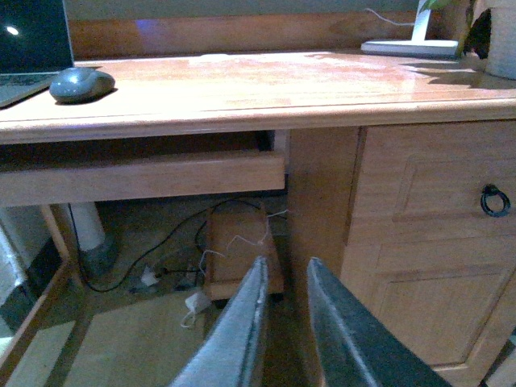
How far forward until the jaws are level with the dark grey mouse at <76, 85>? 33.0 cm ahead.
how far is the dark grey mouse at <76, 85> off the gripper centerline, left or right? Best guess: 23.2 cm left.
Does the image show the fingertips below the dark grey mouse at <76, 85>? Yes.
